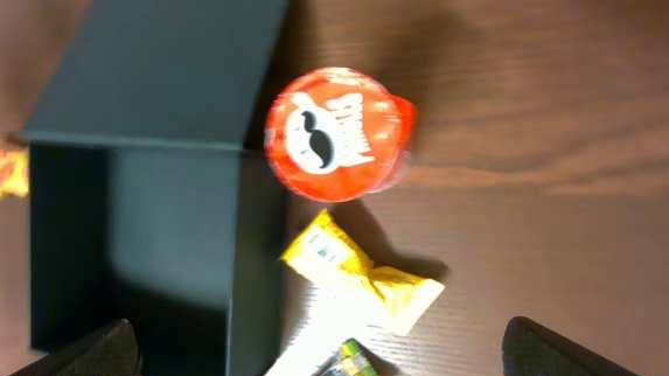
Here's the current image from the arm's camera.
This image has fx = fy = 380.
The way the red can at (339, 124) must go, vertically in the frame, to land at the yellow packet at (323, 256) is down.
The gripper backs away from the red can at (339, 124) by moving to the left.
